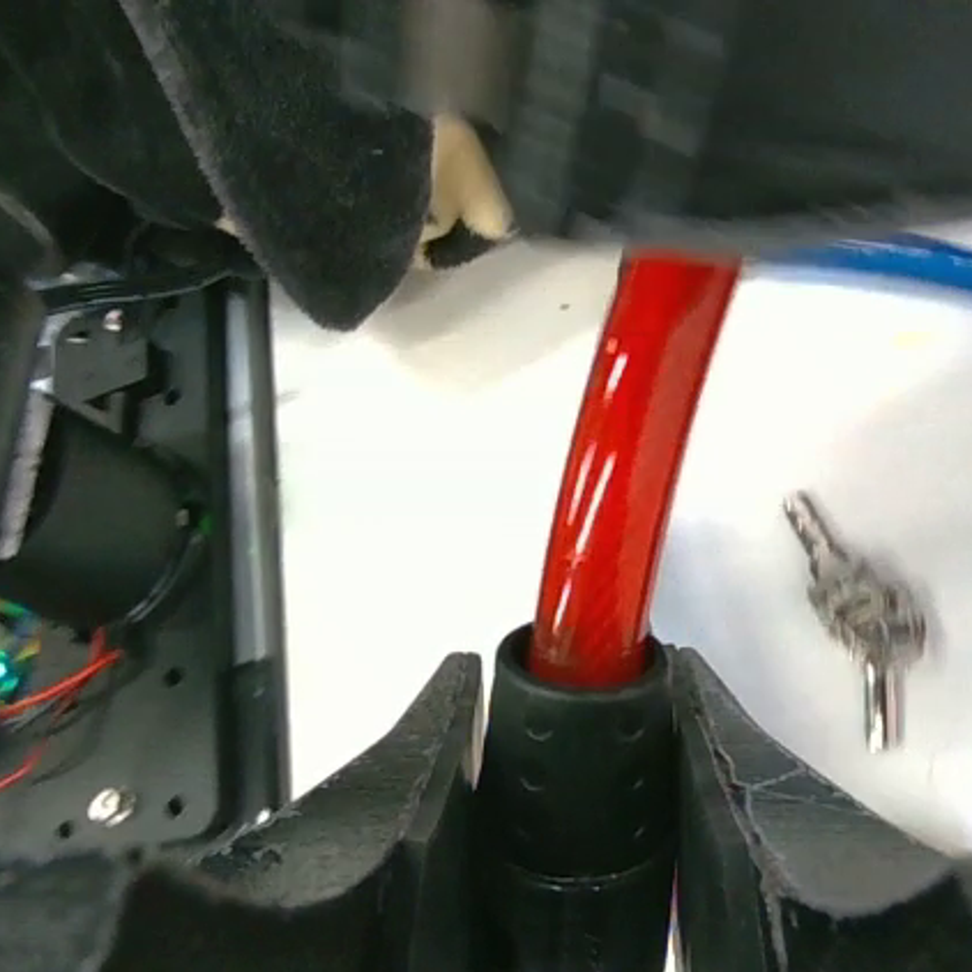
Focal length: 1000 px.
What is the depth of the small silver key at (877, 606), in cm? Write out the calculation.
Real size ≈ 2.3 cm
Opposite edges: (825, 628), (910, 593)
Apparent size = √((910 - 825)² + (628 - 593)²) = 92 px
Depth = focal length · real size / apparent size = 1000 · 2.3 / 92 = 25.0 cm
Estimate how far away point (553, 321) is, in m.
0.32
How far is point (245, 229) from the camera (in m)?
0.25
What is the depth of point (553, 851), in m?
0.11
